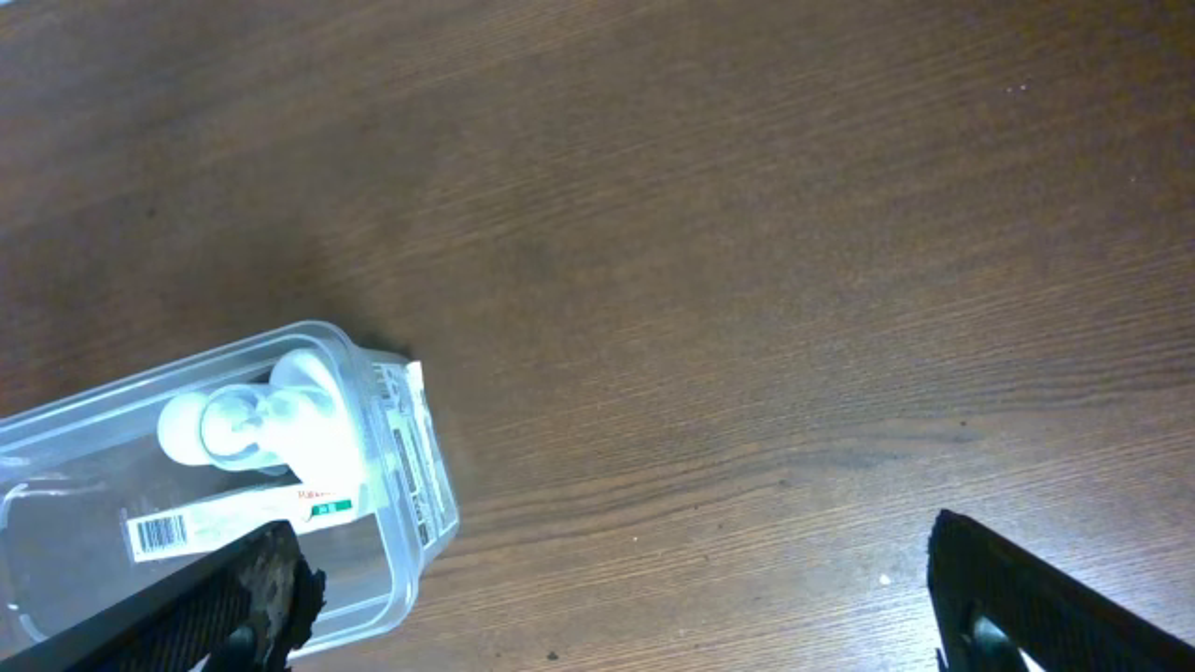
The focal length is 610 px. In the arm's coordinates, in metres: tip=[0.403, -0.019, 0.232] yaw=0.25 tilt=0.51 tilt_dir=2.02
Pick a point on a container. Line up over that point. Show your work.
Container: at (88, 475)
Going straight down, the gripper lands at: (641, 428)
Gap right in the picture ≈ -0.340 m
Gap up in the picture ≈ -0.036 m
Picture right, in the arm's axes = (cos(yaw), sin(yaw)) = (cos(0.25), sin(0.25)) = (0.969, 0.247)
Picture up, in the arm's axes = (-sin(yaw), cos(yaw)) = (-0.247, 0.969)
Move = gap right × picture right + gap up × picture up = -0.340 × (0.969, 0.247) + (-0.036) × (-0.247, 0.969) = (-0.321, -0.119) m
New position = tip + move = (0.403, -0.019) + (-0.321, -0.119) = (0.082, -0.138) m
Distance to move = √((-0.321)² + (-0.119)²) = 0.342 m
Lined up before moving (within 0.02 m)? 0.342 ≥ 0.02, so no
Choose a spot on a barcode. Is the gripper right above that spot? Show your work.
Barcode: at (159, 532)
Going straight down, the gripper lands at: (641, 428)
Gap right in the picture ≈ -0.241 m
Gap up in the picture ≈ -0.053 m
Picture right, in the arm's axes = (cos(yaw), sin(yaw)) = (cos(0.25), sin(0.25)) = (0.969, 0.247)
Picture up, in the arm's axes = (-sin(yaw), cos(yaw)) = (-0.247, 0.969)
Move = gap right × picture right + gap up × picture up = -0.241 × (0.969, 0.247) + (-0.053) × (-0.247, 0.969) = (-0.220, -0.111) m
New position = tip + move = (0.403, -0.019) + (-0.220, -0.111) = (0.183, -0.130) m
Distance to move = √((-0.220)² + (-0.111)²) = 0.246 m
Lined up (within 0.02 m)? 0.246 ≥ 0.02, so no
